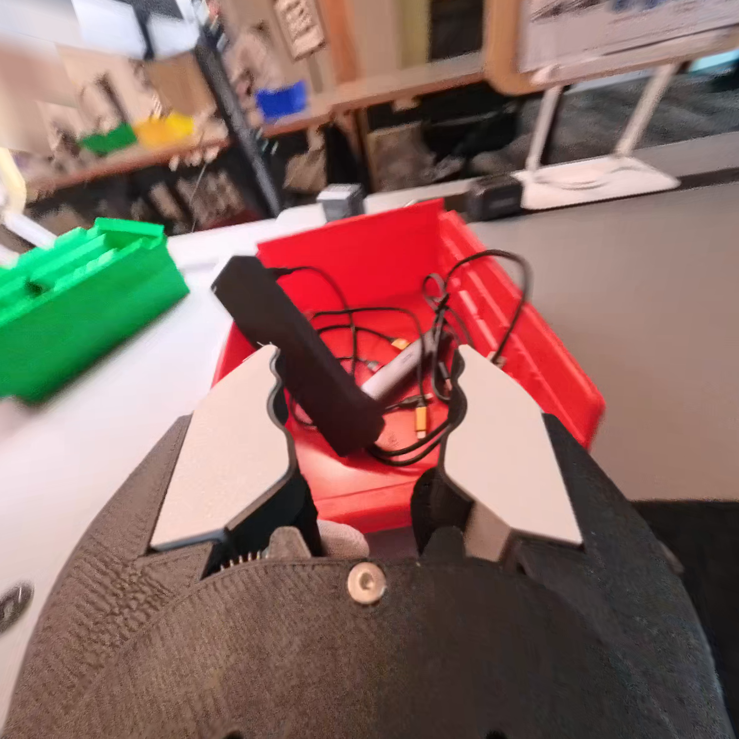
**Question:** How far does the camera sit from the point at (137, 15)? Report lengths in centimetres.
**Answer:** approx. 36.8 centimetres

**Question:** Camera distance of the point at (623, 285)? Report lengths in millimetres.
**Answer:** approx. 348 millimetres

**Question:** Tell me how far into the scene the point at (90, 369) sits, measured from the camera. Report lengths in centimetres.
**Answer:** approx. 42.7 centimetres

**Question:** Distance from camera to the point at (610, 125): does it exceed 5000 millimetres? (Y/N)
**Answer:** N

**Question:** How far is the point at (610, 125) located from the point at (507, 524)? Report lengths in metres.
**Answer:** approx. 3.978 metres

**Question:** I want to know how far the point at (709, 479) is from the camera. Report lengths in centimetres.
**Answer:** approx. 21.1 centimetres

